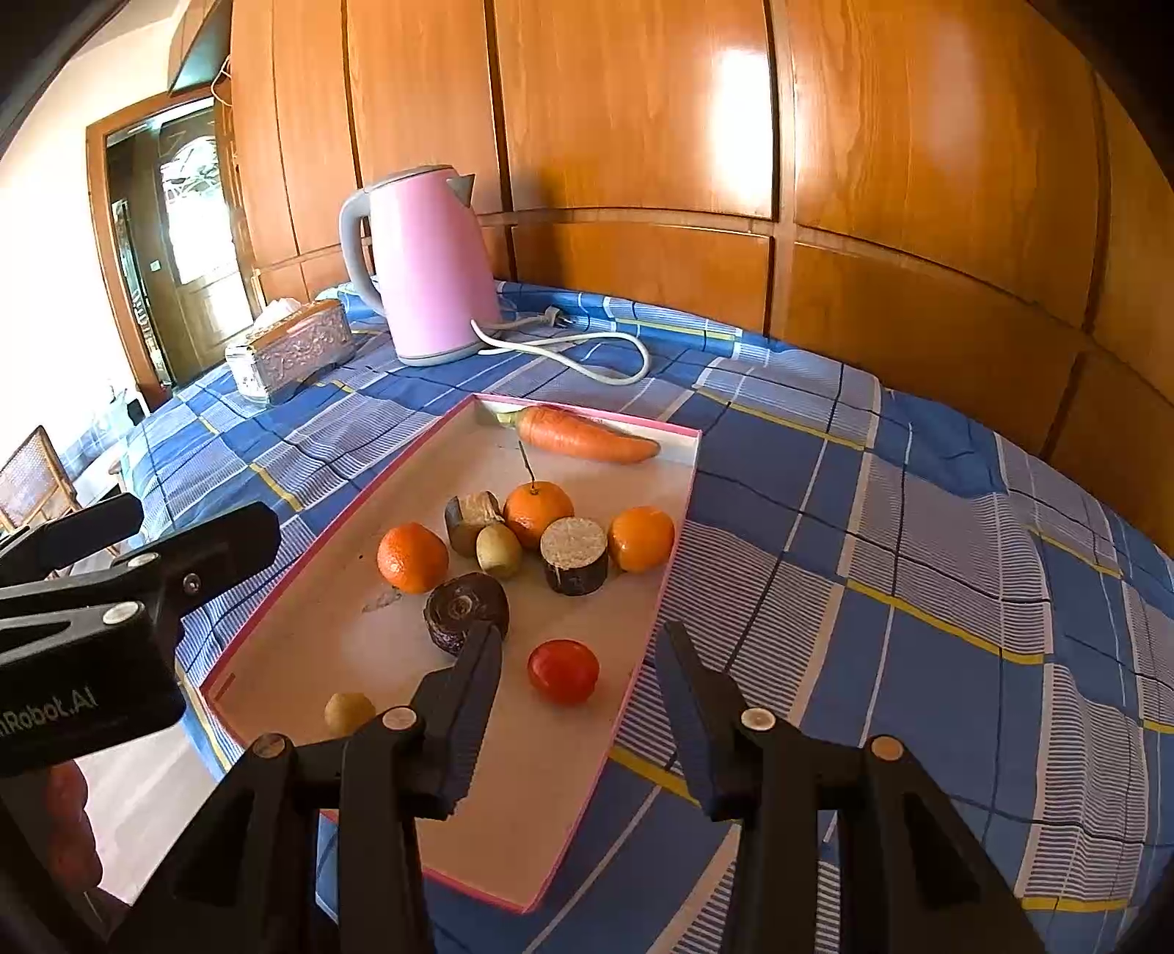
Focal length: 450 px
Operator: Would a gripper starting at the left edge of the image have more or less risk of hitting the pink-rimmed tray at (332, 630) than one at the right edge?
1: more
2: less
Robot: 1: more
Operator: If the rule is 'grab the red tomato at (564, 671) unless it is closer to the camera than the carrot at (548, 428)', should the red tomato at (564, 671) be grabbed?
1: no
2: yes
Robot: 1: no
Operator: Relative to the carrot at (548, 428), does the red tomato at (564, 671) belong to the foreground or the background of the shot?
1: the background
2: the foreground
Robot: 2: the foreground
